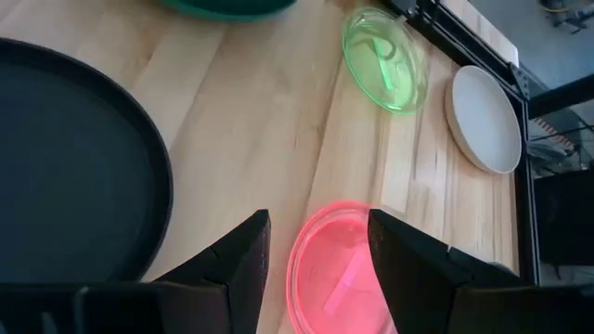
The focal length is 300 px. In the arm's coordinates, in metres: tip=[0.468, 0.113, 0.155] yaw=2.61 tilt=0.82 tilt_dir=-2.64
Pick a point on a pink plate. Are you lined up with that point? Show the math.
Pink plate: pixel (339, 270)
Where the gripper would land if lowered vertically: (211, 245)
Gap right in the picture ≈ 0.129 m
Gap up in the picture ≈ -0.019 m
Picture right, in the arm's axes = (cos(yaw), sin(yaw)) = (cos(2.61), sin(2.61)) = (-0.862, 0.507)
Picture up, in the arm's axes = (-sin(yaw), cos(yaw)) = (-0.507, -0.862)
Move = gap right * picture right + gap up * picture up = 0.129 * (-0.862, 0.507) + (-0.019) * (-0.507, -0.862) = (-0.102, 0.082) m
Goal = tip + move = (0.468, 0.113) + (-0.102, 0.082) = (0.366, 0.195) m
Distance to move = sqrt((-0.102)^2 + 0.082^2) = 0.131 m
Lined up (within 0.02 m)? 0.131 >= 0.02, so no
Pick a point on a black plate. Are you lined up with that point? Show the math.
Black plate: pixel (75, 167)
Where the gripper would land if lowered vertically: (211, 245)
Gap right in the picture ≈ -0.101 m
Gap up in the picture ≈ 0.048 m
Picture right, in the arm's axes = (cos(yaw), sin(yaw)) = (cos(2.61), sin(2.61)) = (-0.862, 0.507)
Picture up, in the arm's axes = (-sin(yaw), cos(yaw)) = (-0.507, -0.862)
Move = gap right * picture right + gap up * picture up = -0.101 * (-0.862, 0.507) + 0.048 * (-0.507, -0.862) = (0.063, -0.093) m
Goal = tip + move = (0.468, 0.113) + (0.063, -0.093) = (0.531, 0.020) m
Distance to move = sqrt(0.063^2 + (-0.093)^2) = 0.112 m
Lined up (within 0.02 m)? 0.112 >= 0.02, so no
